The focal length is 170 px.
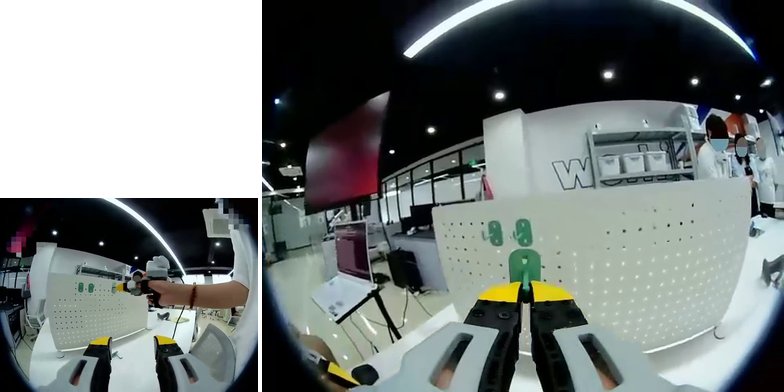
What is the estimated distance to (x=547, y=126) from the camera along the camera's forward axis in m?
2.68

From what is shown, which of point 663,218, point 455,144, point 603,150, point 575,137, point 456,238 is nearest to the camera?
point 663,218

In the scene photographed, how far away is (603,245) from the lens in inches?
9.06

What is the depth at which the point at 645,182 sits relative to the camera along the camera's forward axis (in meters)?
2.17

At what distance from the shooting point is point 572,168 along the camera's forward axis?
260.1 centimetres

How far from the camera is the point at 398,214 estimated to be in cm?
442.3

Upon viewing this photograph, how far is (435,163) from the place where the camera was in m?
4.06

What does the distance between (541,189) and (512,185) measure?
0.49 metres

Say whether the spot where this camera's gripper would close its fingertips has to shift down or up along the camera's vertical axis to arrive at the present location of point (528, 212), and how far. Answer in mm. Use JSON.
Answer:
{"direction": "up", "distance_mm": 38}

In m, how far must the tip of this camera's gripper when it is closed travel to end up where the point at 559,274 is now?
0.15

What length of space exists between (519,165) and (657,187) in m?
2.44

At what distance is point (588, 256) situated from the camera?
0.783 ft

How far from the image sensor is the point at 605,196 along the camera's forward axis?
0.740 feet

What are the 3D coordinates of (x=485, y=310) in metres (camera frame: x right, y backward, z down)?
(-0.019, -0.068, 0.051)

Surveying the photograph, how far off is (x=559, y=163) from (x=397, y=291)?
3216 millimetres

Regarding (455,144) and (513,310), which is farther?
(455,144)

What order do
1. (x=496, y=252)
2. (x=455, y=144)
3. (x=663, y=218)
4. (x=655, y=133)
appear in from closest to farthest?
(x=663, y=218) < (x=496, y=252) < (x=655, y=133) < (x=455, y=144)

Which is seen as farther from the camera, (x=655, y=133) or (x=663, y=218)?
(x=655, y=133)

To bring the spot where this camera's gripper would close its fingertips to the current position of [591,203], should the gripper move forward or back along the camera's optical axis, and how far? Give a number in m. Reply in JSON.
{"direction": "forward", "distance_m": 0.105}

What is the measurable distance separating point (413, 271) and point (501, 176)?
1979 mm

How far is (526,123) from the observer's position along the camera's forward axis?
8.990ft

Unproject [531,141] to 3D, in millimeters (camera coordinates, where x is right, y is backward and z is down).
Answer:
(99, -2778, -1009)

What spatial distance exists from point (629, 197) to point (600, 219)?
0.05 metres

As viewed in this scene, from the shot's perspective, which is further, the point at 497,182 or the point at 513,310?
the point at 497,182

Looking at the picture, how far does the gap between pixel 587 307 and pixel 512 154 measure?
2.55 meters

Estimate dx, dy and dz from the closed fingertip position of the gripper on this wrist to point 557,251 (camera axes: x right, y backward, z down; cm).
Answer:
(3.8, -12.7, 2.0)

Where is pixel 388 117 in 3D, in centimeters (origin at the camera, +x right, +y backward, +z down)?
(-276.0, -233.9, -168.9)
